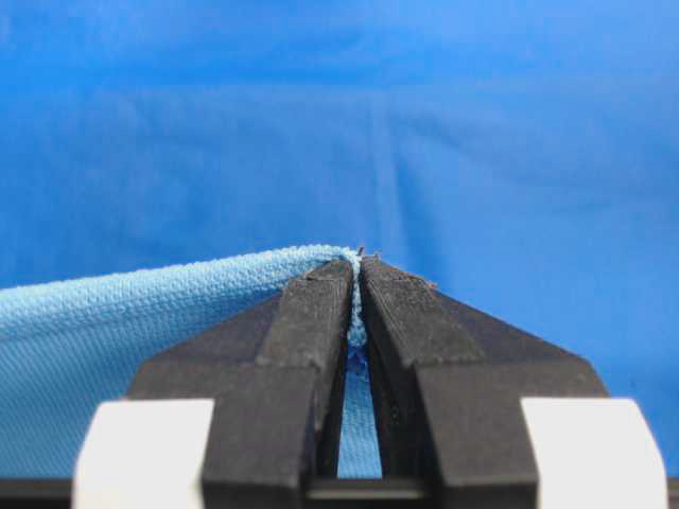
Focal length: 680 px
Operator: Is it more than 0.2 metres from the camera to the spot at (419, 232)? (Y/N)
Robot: Y
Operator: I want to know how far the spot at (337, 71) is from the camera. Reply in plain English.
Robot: The depth is 0.400 metres.
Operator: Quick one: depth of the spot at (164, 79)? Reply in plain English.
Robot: About 0.394 metres.
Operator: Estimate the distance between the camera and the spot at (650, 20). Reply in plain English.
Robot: Around 0.426 metres.
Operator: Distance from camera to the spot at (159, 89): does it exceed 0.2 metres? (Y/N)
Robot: Y
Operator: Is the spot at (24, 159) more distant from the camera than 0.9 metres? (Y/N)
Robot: N
